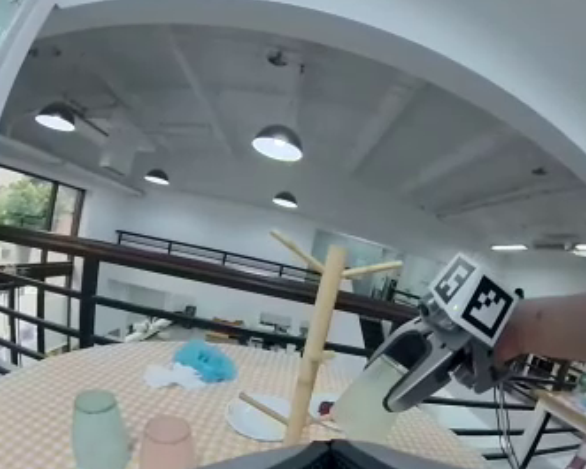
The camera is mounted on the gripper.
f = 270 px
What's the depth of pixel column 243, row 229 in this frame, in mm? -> roughly 6665 mm
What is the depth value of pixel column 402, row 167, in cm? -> roughly 543.2 cm
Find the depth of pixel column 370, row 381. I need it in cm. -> roughly 28.4 cm
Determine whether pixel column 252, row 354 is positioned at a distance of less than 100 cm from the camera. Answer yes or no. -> yes
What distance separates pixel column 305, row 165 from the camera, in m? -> roughly 6.477 m
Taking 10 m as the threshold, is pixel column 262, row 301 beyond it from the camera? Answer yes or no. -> no
